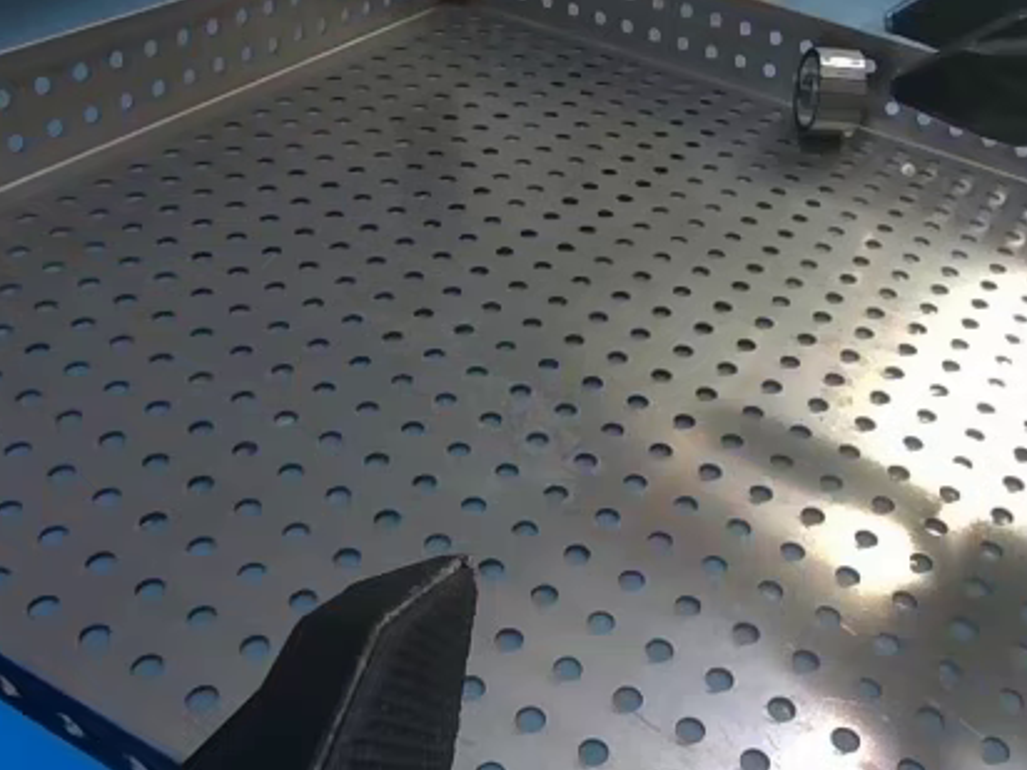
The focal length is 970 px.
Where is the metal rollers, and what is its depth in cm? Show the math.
Location: (833, 90)
Edge pixels: (828, 146), (837, 47)
Size in pixels = √((837 − 828)² + (146 − 47)²) = 99 px
Physical size ≈ 4.0 cm
Distance from the camera = focal length × physical size / size in pixels = 970 × 4.0 / 99 = 39.2 cm
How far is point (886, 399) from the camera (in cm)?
29.5
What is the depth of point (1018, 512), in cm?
26.2
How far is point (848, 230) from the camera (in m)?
0.36
